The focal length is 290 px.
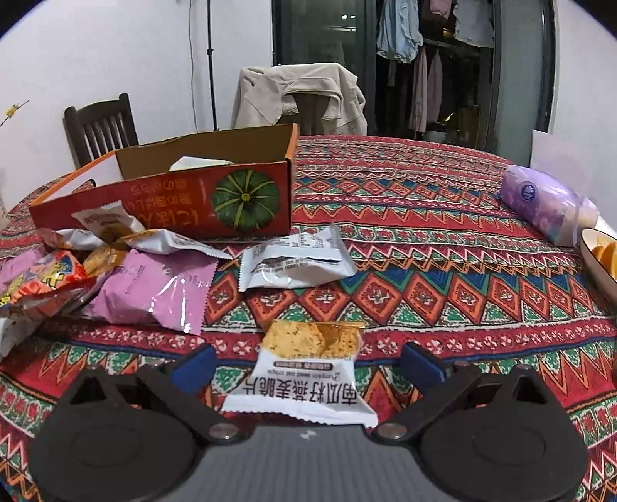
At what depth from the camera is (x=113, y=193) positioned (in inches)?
8.29

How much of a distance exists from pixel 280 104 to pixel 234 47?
2.864 feet

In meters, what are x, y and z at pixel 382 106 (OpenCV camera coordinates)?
(0.794, -1.866, 2.638)

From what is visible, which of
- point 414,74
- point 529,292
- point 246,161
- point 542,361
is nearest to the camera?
point 542,361

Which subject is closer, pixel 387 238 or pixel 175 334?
pixel 175 334

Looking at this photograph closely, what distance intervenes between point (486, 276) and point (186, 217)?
26.4cm

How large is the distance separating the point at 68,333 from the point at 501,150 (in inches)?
106.37

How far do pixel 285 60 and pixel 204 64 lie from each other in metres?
0.540

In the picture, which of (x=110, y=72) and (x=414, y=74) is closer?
(x=110, y=72)

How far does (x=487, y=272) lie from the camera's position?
0.209 metres

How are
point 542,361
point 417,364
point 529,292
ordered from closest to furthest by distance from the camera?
1. point 417,364
2. point 542,361
3. point 529,292

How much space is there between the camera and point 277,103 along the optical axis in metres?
0.994

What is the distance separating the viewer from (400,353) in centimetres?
13.7

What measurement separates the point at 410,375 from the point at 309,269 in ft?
0.332

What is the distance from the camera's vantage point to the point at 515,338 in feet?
0.505

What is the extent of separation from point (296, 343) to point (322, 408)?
37mm

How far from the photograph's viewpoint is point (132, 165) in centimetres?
39.8

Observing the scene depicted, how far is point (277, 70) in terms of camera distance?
36.68 inches

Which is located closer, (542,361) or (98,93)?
(542,361)

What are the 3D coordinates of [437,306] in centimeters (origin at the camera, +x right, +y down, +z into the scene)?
(8.7, 1.9, 18.1)

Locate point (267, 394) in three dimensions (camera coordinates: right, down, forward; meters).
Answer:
(-0.016, 0.045, 0.104)

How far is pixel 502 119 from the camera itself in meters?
1.651

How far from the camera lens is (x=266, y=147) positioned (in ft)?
1.317
